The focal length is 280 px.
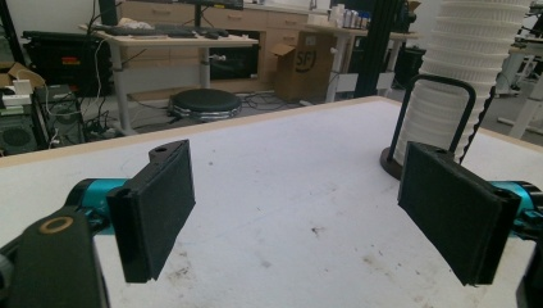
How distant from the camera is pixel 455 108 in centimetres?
30.0

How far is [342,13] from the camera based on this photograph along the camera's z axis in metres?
2.091

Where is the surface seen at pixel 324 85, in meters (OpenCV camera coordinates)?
(0.538, -0.671, 2.769)

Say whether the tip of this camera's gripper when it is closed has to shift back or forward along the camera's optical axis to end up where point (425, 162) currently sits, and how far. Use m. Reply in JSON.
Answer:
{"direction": "back", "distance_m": 0.024}

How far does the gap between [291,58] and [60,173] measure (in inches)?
95.45

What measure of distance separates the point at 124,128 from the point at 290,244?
1.687m

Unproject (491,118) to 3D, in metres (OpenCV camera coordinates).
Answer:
(2.280, -0.351, 2.845)

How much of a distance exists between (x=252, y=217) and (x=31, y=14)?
285.0 centimetres

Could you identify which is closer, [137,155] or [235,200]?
[235,200]

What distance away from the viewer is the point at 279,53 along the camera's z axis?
2.494 m

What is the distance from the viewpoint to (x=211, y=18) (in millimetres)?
2368

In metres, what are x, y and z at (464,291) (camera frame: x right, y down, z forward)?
(0.145, 0.104, 0.206)

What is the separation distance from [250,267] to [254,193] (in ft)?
0.317

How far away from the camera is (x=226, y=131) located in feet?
1.428

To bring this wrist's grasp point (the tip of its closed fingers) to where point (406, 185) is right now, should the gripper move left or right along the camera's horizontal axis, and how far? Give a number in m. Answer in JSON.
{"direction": "right", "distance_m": 0.039}

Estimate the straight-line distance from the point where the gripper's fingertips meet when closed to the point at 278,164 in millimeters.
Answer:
243

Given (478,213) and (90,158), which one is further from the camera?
(90,158)

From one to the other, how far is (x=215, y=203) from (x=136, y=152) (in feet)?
0.484

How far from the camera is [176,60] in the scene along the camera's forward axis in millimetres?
2056

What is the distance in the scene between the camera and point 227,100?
1.267 m

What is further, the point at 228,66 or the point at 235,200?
the point at 228,66

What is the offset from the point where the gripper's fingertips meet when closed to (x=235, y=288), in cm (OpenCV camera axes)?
(-3.5, 8.7, 7.9)

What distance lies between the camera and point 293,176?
33.3 centimetres

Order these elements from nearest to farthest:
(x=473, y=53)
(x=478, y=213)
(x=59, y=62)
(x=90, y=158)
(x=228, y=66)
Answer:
1. (x=478, y=213)
2. (x=473, y=53)
3. (x=90, y=158)
4. (x=59, y=62)
5. (x=228, y=66)

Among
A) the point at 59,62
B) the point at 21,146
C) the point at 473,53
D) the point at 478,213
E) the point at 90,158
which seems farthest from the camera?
the point at 59,62

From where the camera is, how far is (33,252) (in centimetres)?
5.1

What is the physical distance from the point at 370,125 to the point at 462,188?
1.594ft
